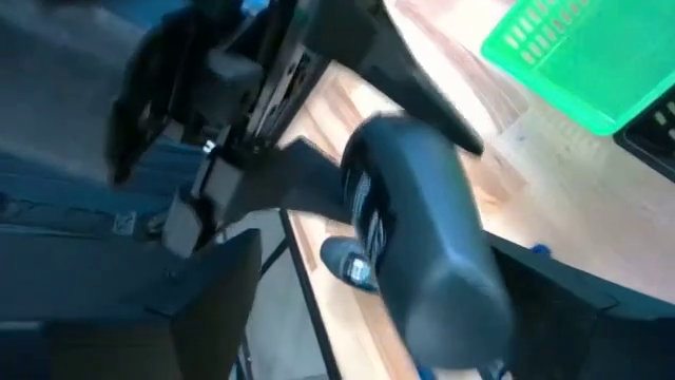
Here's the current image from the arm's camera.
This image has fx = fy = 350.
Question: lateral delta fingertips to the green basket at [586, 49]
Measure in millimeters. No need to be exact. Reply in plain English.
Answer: I need to move sideways to line up with the green basket, and the move is 173 mm to the right.

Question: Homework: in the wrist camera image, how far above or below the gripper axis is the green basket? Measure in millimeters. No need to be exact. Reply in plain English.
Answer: In end-effector coordinates, the vertical delta from the gripper's pointing axis to the green basket is 64 mm up.

